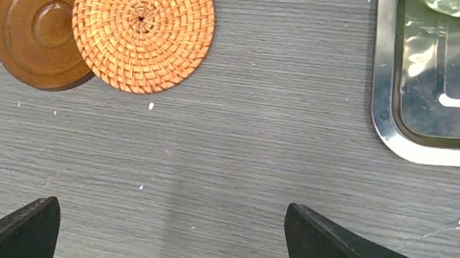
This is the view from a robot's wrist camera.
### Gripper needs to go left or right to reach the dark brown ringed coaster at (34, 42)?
Left

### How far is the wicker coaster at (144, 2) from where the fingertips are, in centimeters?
Around 21.3 centimeters

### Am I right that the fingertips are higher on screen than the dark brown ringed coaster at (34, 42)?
No

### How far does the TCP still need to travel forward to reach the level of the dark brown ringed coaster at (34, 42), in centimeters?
Around 21.0 centimeters

